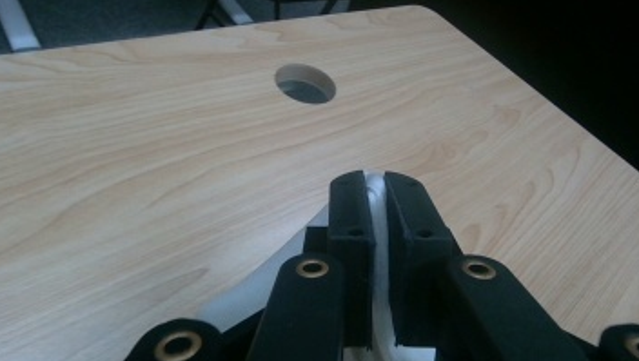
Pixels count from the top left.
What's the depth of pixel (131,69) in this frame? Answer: Roughly 0.272 m.
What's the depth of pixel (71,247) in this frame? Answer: Roughly 0.187 m.
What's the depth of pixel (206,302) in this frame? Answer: Roughly 0.187 m.
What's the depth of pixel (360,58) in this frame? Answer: Roughly 0.358 m.
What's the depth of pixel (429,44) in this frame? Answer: Roughly 0.413 m.
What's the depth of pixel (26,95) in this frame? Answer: Roughly 0.235 m.
